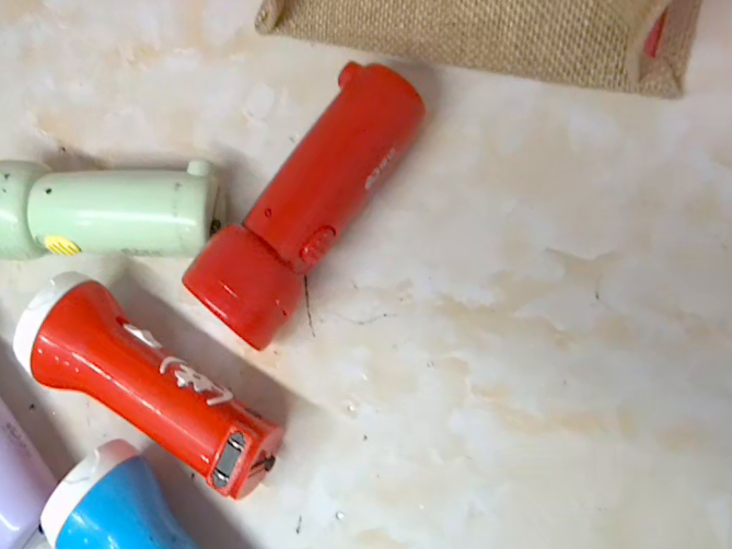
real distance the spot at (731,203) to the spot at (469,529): 15.4 cm.
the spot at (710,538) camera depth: 28.5 cm.
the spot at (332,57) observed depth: 35.2 cm.
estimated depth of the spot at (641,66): 31.4 cm.
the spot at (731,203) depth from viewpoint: 30.9 cm.
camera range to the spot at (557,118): 32.8 cm.
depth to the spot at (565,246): 31.6 cm.
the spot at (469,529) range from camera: 29.6 cm.
